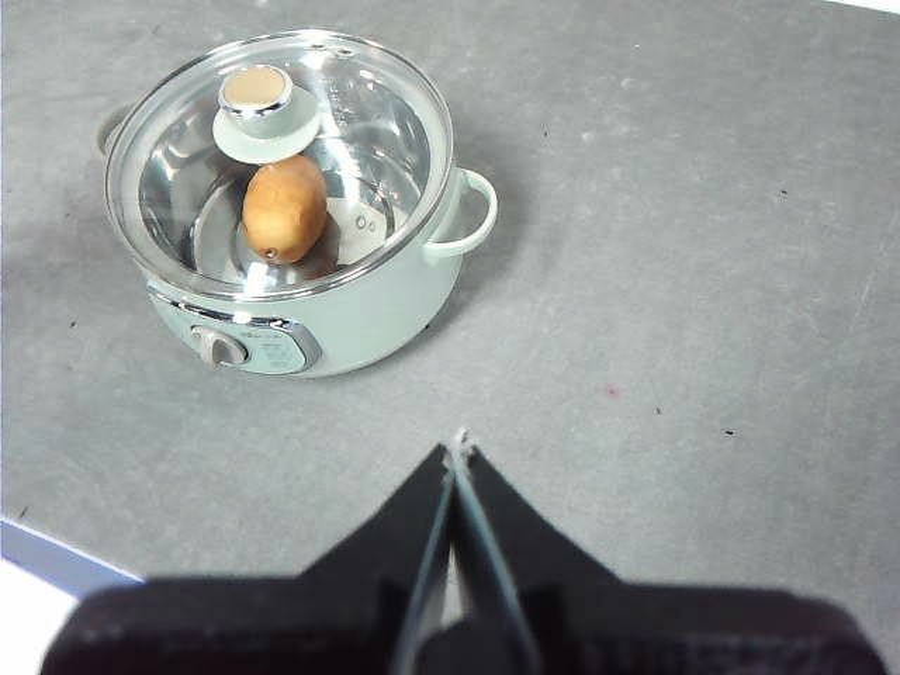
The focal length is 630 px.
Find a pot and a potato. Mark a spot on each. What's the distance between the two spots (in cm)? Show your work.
Pot: pixel (329, 312), depth ≈ 40.8 cm
Potato: pixel (286, 190), depth ≈ 45.2 cm
Difference across the image ≈ 9.7 cm
Depth difference = 45.2 − 40.8 = 4.4 cm
Total distance = √(difference across the image² + depth difference²) = √(9.7² + 4.4²) = 10.7 cm
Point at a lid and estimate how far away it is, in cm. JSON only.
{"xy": [383, 144], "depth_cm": 50.8}
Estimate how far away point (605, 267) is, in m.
0.549
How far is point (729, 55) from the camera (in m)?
0.659
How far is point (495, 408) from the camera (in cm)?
49.4
